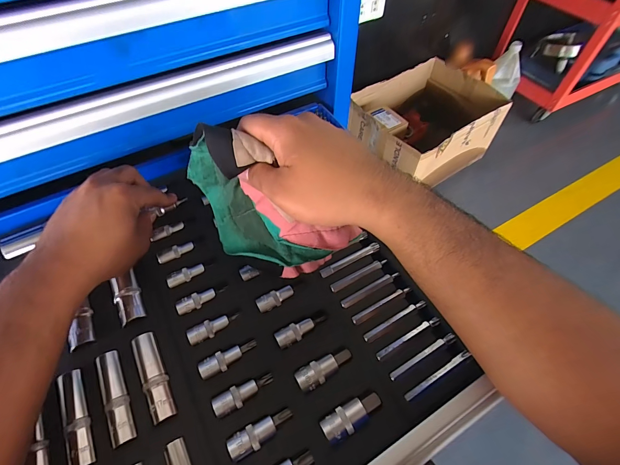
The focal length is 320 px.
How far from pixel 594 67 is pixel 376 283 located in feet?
5.304

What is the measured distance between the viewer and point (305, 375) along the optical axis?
276 millimetres

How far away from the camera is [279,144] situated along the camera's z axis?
0.229m

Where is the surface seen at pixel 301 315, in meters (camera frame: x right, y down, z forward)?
(-0.008, 0.080, 0.310)

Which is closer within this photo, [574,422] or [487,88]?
[574,422]

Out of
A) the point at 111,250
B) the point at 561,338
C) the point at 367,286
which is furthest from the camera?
the point at 367,286

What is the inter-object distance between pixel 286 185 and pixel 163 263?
0.191m

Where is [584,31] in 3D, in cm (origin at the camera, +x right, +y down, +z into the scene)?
(94.2, -69.2, 110.6)

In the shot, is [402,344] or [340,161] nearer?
[340,161]

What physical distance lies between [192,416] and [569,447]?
272 mm

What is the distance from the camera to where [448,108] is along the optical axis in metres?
1.230

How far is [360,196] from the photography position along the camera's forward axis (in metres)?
0.217

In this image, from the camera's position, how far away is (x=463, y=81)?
45.64 inches

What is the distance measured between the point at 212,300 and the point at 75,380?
0.420 feet

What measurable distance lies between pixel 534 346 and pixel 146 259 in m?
0.347

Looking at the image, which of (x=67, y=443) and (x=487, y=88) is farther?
(x=487, y=88)

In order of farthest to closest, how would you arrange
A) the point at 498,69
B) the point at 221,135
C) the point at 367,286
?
the point at 498,69
the point at 367,286
the point at 221,135

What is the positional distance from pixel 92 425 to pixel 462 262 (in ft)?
1.010

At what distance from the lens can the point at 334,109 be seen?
47.0 cm

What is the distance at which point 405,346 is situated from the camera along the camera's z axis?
29.4cm

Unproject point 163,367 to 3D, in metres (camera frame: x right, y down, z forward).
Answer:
(-0.129, 0.118, 0.283)

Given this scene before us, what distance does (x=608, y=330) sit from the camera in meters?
0.201

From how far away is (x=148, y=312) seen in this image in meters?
0.312
